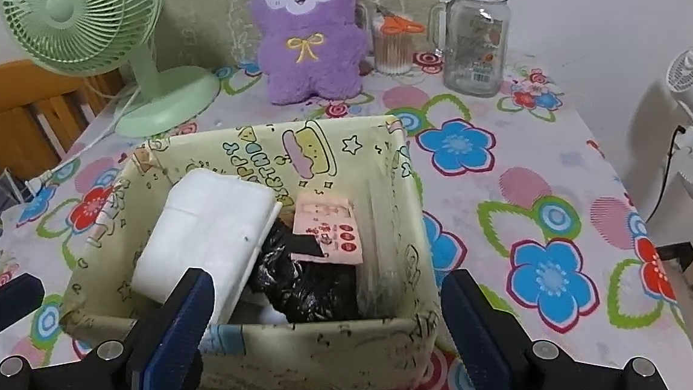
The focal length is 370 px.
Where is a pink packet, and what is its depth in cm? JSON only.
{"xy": [332, 226], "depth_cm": 22.6}
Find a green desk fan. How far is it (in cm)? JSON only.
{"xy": [87, 11], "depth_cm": 29.9}
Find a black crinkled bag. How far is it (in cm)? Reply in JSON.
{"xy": [311, 282], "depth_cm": 20.8}
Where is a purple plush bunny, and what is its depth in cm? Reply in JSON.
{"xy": [307, 23], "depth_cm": 40.8}
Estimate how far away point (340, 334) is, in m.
0.139
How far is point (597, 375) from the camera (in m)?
0.061
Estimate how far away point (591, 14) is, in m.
0.444
